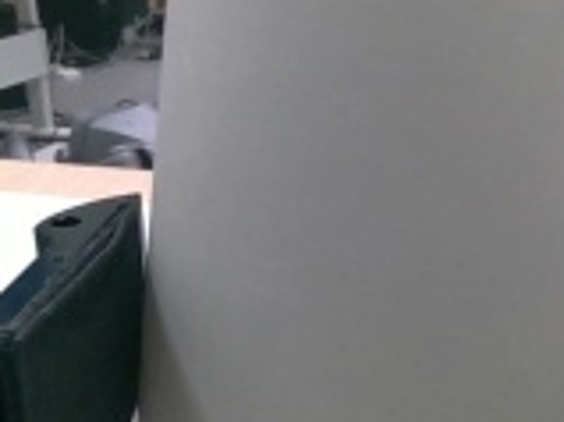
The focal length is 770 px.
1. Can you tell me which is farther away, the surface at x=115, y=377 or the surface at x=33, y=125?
the surface at x=33, y=125
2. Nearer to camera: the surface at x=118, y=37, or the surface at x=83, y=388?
the surface at x=83, y=388
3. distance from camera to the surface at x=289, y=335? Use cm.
7.4 cm
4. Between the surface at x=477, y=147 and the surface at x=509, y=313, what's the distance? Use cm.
1.6 cm
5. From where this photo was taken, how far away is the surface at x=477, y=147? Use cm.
6.7 cm
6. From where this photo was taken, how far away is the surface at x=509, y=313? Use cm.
6.9 cm
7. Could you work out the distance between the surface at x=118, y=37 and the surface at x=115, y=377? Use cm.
426.8 cm
